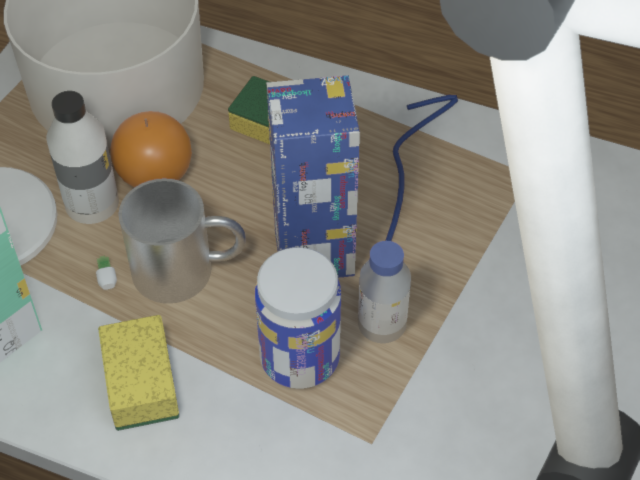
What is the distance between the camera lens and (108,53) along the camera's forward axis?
138.1 centimetres

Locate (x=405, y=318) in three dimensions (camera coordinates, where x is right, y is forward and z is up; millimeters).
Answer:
(80, 1142, -73)

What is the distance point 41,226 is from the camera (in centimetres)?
122.1

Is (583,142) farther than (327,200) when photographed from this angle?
No

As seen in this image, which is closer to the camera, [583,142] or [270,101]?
[583,142]

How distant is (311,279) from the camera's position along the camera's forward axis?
3.421 ft

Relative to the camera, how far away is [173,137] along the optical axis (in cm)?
122.0

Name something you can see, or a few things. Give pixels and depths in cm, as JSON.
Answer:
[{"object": "plug", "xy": [105, 273], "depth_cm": 118.8}, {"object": "bottle", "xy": [81, 160], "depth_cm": 116.4}]

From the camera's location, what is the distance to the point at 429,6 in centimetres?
252.6

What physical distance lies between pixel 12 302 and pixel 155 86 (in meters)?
0.280

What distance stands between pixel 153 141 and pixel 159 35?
0.233 metres

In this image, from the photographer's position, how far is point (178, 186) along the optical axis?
3.788ft

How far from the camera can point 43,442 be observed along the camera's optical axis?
1.093 m

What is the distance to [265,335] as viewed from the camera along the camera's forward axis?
107.1 centimetres

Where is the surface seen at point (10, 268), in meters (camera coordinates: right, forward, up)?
(-0.271, 1.071, -0.025)

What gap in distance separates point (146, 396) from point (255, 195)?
276 mm

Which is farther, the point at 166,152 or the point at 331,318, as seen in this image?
the point at 166,152

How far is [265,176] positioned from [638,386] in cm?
43.1
